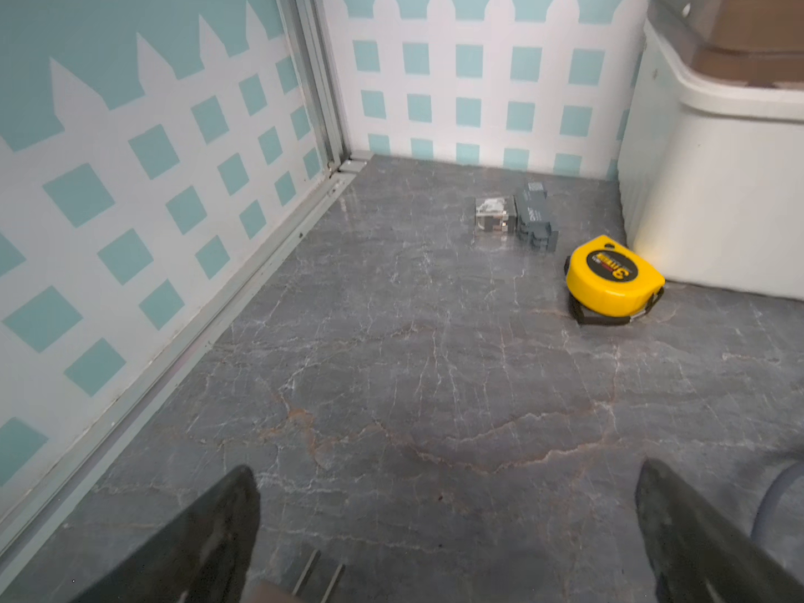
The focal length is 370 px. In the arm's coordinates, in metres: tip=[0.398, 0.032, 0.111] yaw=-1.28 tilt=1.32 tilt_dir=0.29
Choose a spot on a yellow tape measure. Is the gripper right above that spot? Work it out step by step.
Yellow tape measure: pixel (614, 281)
Spot straight below the gripper: (447, 587)
Error right in the image ≈ 0.112 m
Error up in the image ≈ 0.145 m
Image right, in the arm's axes = (cos(yaw), sin(yaw)) = (cos(-1.28), sin(-1.28)) = (0.287, -0.958)
Image up, in the arm's axes = (-sin(yaw), cos(yaw)) = (0.958, 0.287)
Move = error right · image right + error up · image up = 0.112 · (0.287, -0.958) + 0.145 · (0.958, 0.287) = (0.171, -0.066) m
Goal = tip + move = (0.398, 0.032) + (0.171, -0.066) = (0.569, -0.034) m
Distance to move = √(0.171² + (-0.066)²) = 0.183 m
Lined up (within 0.02 m)? 0.183 ≥ 0.02, so no
